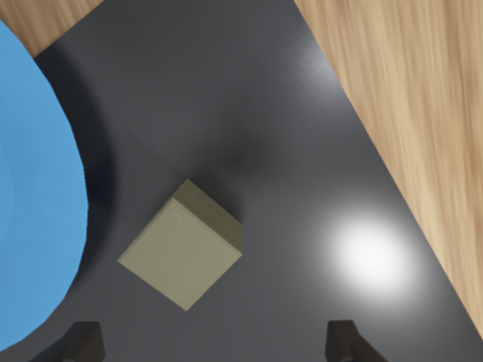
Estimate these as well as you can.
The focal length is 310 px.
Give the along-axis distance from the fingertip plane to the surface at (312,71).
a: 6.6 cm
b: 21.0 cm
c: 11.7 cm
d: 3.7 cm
c: 11.7 cm
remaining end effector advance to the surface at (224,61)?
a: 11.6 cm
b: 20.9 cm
a: 11.6 cm
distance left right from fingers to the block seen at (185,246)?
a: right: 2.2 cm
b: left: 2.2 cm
b: left: 2.2 cm
